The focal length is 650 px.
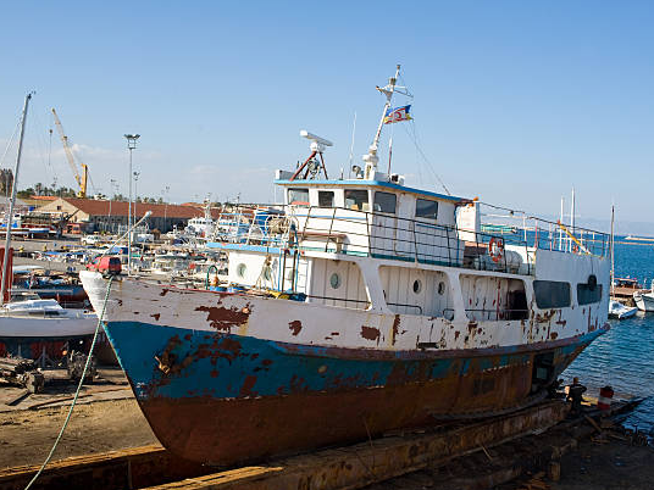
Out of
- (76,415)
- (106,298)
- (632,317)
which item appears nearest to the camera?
(106,298)

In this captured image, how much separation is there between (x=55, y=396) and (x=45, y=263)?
25.0m

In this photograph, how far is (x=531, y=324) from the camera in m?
14.8

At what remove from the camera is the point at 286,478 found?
966 centimetres

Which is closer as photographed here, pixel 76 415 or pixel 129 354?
pixel 129 354

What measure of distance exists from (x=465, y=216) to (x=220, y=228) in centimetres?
594

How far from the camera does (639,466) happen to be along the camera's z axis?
48.0ft

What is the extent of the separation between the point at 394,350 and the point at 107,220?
65.3 meters

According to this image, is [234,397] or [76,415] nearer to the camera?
[234,397]

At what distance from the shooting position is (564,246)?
58.0 feet

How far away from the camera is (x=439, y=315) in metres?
13.2

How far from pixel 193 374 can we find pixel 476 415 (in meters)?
6.61

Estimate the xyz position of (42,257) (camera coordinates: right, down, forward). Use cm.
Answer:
(-1757, 79, 3988)

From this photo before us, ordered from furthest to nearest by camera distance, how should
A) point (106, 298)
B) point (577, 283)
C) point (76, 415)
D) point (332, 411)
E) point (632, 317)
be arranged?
point (632, 317) → point (577, 283) → point (76, 415) → point (332, 411) → point (106, 298)

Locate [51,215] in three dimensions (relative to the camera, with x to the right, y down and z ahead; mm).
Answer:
(-29175, -3167, 68552)

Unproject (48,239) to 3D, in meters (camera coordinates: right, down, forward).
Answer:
(-24.39, -0.48, 56.56)

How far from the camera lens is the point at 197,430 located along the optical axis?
9903 mm

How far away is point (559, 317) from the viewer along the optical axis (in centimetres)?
1597

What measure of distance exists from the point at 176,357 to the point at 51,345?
11771 millimetres

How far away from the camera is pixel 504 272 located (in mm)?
14430

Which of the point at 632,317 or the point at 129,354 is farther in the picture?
the point at 632,317

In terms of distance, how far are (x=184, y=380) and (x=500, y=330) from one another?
23.4ft

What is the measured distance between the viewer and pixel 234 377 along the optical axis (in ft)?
32.5
